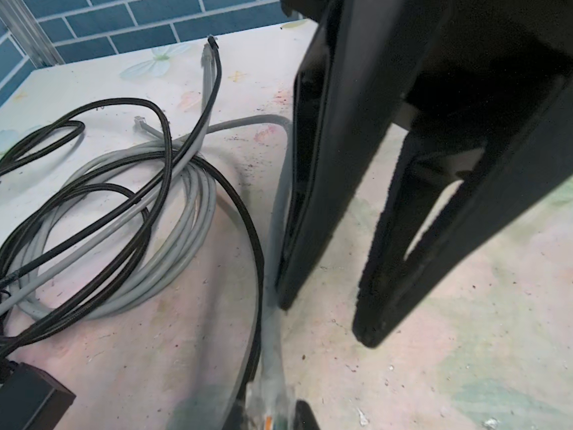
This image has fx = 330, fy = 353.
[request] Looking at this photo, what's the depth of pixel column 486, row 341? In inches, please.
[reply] ~7.8 in
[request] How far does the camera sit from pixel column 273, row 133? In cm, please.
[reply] ~34.4 cm
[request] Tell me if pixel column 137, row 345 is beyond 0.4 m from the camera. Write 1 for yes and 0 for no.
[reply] 0
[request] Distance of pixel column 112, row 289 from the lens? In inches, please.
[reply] ~9.4 in
